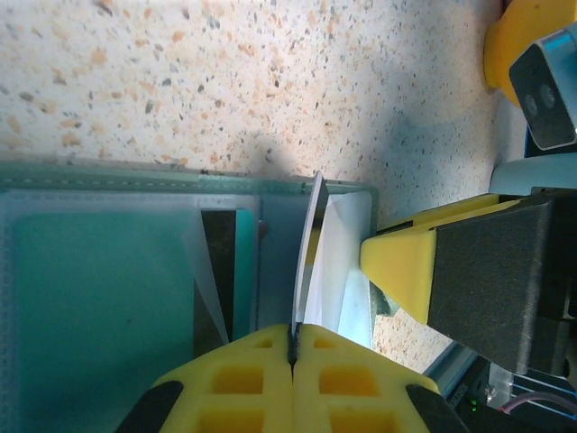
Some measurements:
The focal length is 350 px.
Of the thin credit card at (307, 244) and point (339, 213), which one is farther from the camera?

That would be point (339, 213).

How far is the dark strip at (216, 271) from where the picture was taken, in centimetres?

9.9 centimetres.

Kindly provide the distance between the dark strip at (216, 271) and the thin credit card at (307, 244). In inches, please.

Roughly 1.1 inches in a straight line.

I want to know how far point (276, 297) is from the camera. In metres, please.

About 0.120 metres from the camera.

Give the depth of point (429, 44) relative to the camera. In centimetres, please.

About 20.3 centimetres from the camera.

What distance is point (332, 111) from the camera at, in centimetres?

That's 14.0 centimetres.

